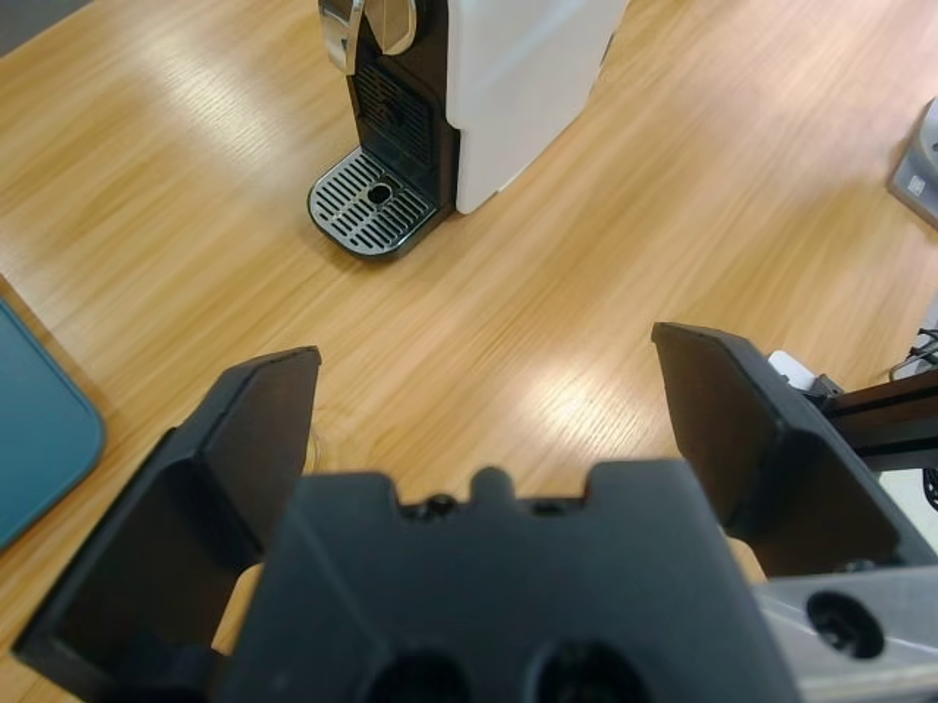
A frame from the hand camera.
the drip tray at (362, 205) depth value:
33.4 centimeters
required jaw opening for the drip tray at (362, 205):
8.3 centimeters
depth at the white coffee machine at (463, 87):
24.1 centimeters
